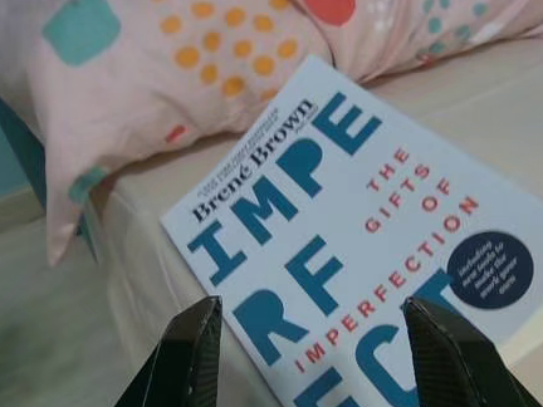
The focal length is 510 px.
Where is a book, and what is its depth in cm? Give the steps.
Location: (367, 254)
Opposite edges: (237, 336), (478, 162)
Size in pixels = √((478 - 237)² + (336 - 162)²) = 297 px
True size ≈ 14.6 cm
Distance from the camera = focal length · true size / size in pixels = 510 · 14.6 / 297 = 25.1 cm
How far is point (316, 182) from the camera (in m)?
0.29
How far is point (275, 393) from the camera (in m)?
0.25
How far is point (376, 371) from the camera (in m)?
0.23
